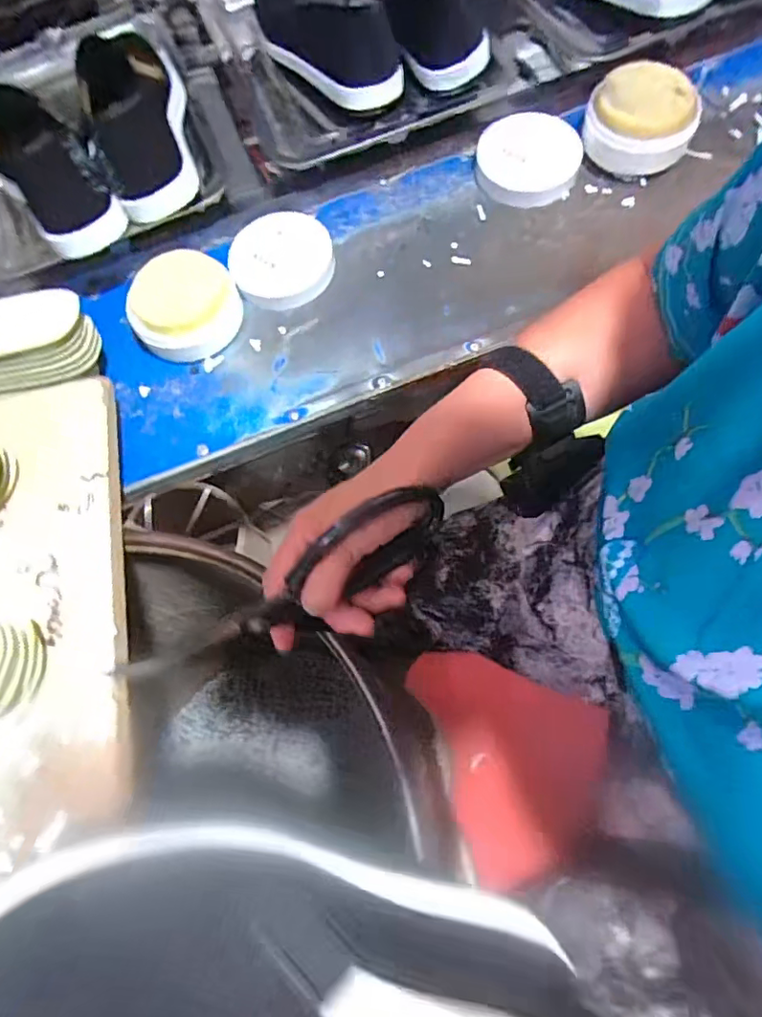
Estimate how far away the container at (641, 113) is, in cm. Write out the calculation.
Edge pixels: (583, 118), (700, 118)
Physical size ≈ 11.7 cm
Apparent size = 700 - 583 = 117 px
Focal length ≈ 550 px
Depth = focal length × physical size / apparent size = 550 × 11.7 / 117 = 55.0 cm
